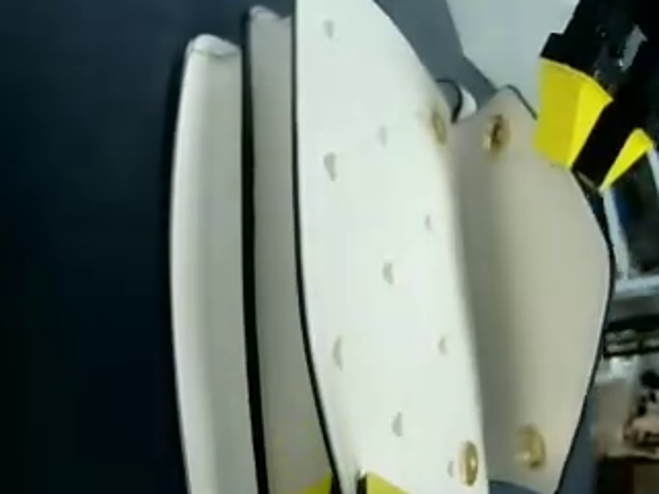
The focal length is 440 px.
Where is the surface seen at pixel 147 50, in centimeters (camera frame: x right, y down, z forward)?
(-7.0, -7.8, 14.7)

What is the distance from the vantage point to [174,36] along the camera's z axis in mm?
158

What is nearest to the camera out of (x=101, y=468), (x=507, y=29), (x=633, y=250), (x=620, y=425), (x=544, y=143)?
(x=101, y=468)

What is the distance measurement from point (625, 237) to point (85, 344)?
2.700 metres

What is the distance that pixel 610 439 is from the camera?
8.906ft

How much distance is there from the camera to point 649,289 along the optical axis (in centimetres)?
193.6

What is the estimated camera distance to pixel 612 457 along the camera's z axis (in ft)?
8.796

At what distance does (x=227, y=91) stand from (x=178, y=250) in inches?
2.77

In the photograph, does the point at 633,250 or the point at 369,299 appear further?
the point at 633,250

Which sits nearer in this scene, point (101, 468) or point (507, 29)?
point (101, 468)

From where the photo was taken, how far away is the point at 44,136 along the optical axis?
11.2 centimetres

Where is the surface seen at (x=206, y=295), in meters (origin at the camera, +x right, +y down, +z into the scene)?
(-0.040, 0.015, 0.138)

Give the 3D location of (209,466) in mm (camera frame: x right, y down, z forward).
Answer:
(-39, 68, 121)

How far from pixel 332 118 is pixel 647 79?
0.515 feet

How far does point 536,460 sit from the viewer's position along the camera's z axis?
16.4 centimetres

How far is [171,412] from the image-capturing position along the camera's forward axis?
4.81 inches

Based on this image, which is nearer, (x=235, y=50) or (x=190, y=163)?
(x=190, y=163)

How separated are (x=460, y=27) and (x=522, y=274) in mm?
364

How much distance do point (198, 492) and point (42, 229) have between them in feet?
0.307

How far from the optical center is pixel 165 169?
0.469 ft

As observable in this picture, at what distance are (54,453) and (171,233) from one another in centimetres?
7.8

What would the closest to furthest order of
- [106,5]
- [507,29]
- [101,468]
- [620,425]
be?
[101,468], [106,5], [507,29], [620,425]

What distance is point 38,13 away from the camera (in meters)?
0.114
